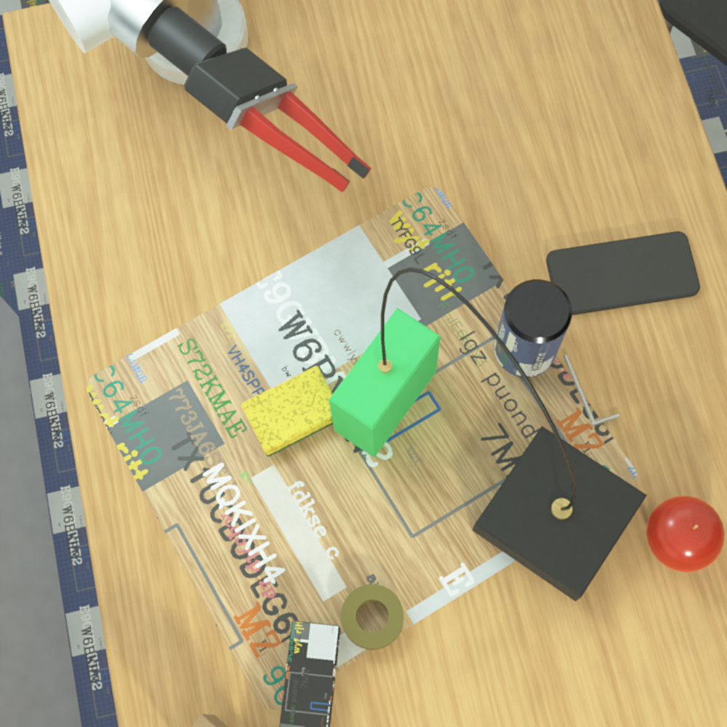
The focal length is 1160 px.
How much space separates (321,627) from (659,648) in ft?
1.090

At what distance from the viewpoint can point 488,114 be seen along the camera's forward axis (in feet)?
4.336

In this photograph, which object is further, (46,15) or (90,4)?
(46,15)

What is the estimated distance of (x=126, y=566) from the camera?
46.28 inches

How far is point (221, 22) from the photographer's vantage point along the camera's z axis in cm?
131.8

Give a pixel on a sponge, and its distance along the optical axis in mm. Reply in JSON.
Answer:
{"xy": [290, 411], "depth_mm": 1193}

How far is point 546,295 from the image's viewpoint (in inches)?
44.24

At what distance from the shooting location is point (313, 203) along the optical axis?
4.242 feet

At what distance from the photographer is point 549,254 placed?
49.59 inches

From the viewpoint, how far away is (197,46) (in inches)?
41.21

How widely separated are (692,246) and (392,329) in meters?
0.376

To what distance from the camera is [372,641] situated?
1.129 m

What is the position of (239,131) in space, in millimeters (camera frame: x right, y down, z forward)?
(-141, -265, 1322)

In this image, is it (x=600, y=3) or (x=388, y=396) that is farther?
(x=600, y=3)

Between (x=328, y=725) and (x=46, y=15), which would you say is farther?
(x=46, y=15)

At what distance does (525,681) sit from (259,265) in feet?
1.697

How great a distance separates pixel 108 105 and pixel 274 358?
366 mm

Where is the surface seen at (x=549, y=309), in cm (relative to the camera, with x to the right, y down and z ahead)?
(18.0, -5.2, 111.9)
